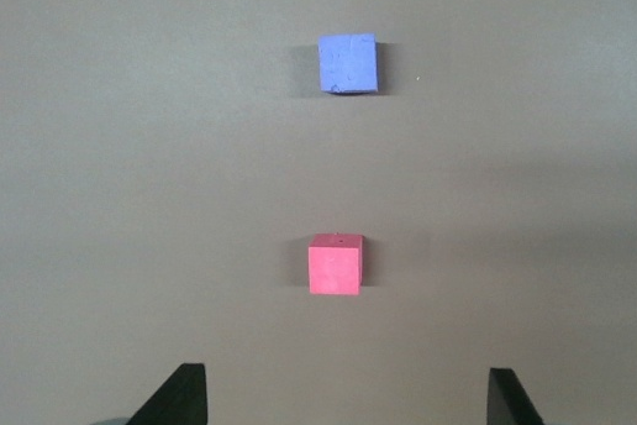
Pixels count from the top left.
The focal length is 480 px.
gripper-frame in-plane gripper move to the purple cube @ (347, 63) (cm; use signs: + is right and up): (-2, 19)
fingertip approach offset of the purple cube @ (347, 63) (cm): 37
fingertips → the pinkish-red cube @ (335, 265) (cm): 41
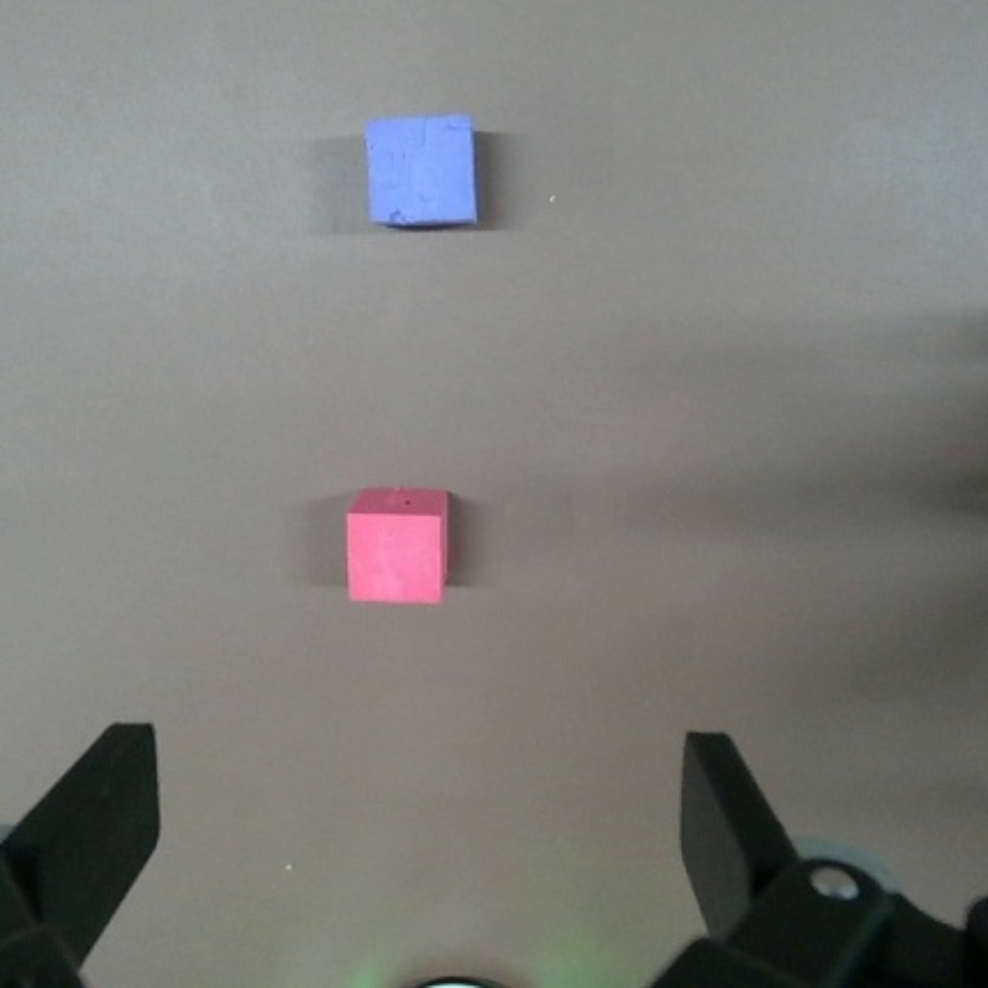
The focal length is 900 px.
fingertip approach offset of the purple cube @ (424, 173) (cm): 37
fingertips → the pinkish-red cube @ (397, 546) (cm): 40
